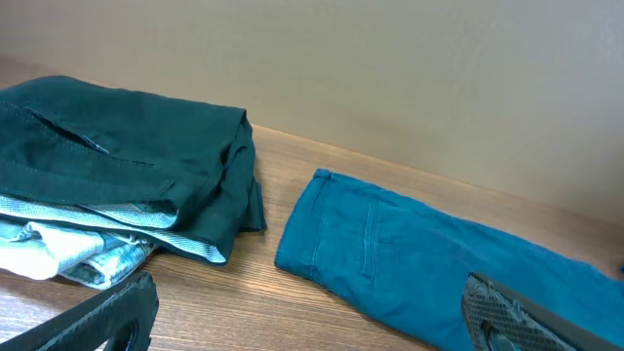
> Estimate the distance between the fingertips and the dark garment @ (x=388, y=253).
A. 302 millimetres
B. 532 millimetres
A
